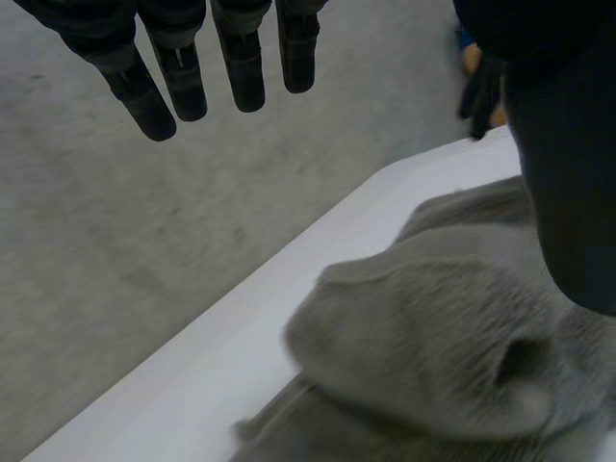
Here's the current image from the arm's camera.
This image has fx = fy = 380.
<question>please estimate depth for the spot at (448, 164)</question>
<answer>around 64.9 centimetres</answer>
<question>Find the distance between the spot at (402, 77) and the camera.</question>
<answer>around 101.5 centimetres</answer>
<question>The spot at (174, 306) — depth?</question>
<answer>around 61.3 centimetres</answer>
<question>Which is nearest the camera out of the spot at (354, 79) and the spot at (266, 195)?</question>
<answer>the spot at (266, 195)</answer>
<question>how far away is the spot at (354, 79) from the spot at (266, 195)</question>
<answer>around 39.6 centimetres</answer>
